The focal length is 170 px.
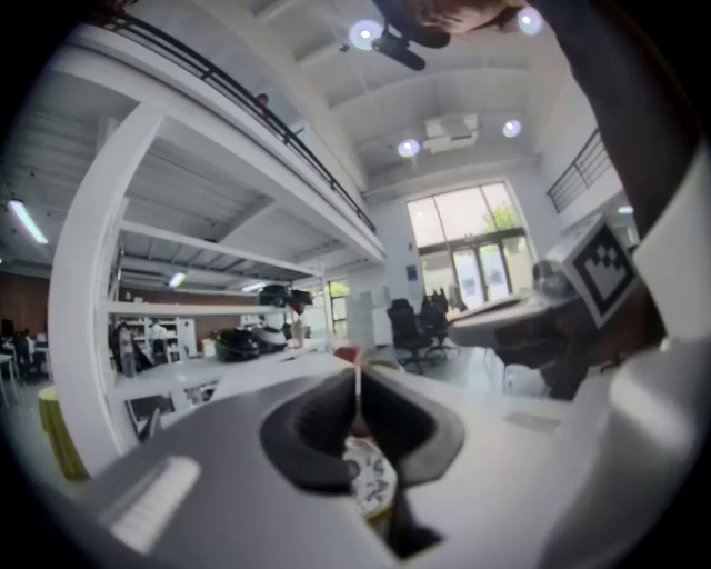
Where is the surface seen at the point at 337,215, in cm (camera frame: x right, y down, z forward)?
(-30.2, -105.7, 246.2)

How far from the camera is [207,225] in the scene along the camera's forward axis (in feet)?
6.358

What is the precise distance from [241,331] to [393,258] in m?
4.024

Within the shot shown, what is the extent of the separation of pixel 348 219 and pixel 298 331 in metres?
2.024

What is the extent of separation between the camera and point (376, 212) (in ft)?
16.056

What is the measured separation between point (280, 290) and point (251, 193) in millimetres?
1315

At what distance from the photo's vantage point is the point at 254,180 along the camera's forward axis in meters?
1.279

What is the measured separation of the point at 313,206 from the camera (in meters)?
1.909

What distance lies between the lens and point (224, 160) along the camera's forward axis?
964 millimetres

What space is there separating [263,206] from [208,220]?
40.24 inches

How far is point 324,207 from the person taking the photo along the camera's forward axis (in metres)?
2.150

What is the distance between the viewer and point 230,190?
154.4 centimetres

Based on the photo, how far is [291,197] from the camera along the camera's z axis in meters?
1.640

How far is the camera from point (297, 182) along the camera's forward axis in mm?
1648

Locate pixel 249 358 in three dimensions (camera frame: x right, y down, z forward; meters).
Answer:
(-0.810, 0.567, 1.075)

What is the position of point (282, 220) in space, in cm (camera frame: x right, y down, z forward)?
(-114.7, -97.6, 237.9)
